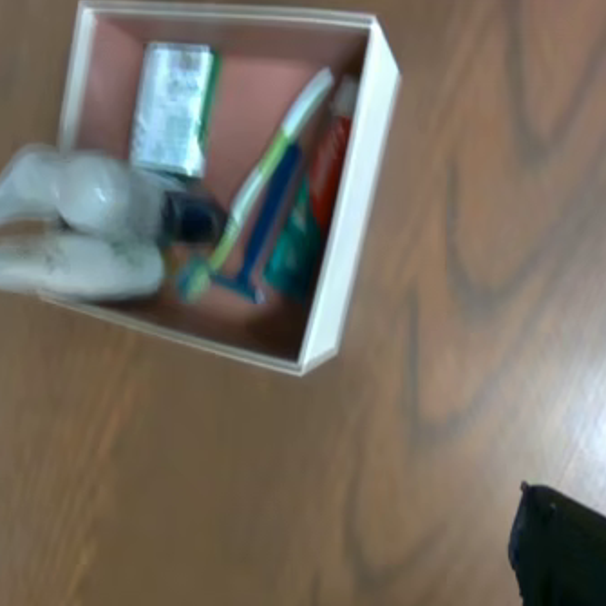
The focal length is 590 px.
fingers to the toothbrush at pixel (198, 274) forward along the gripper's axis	13.5 inches.
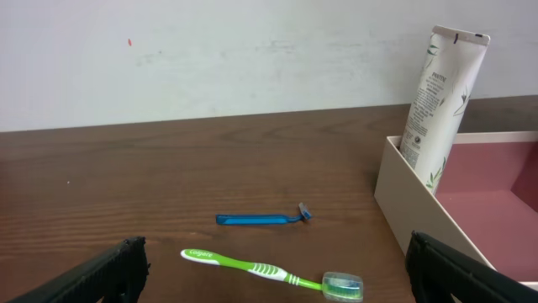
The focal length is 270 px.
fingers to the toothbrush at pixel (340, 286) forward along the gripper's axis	3.8 inches.
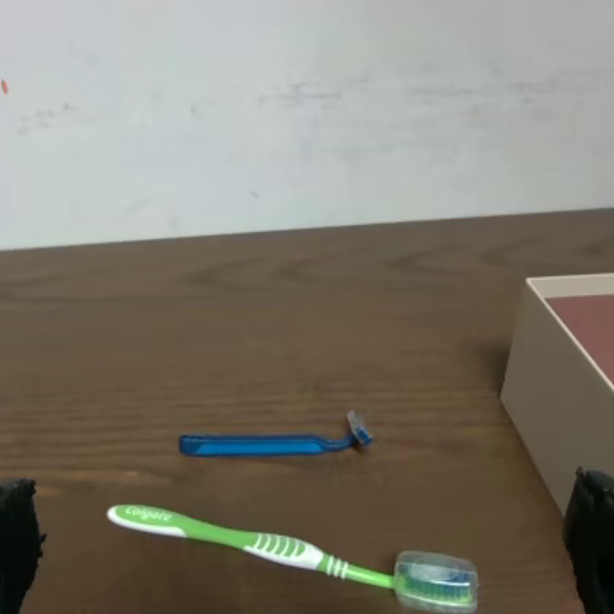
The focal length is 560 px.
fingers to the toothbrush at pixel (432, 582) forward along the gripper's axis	3.8 inches.
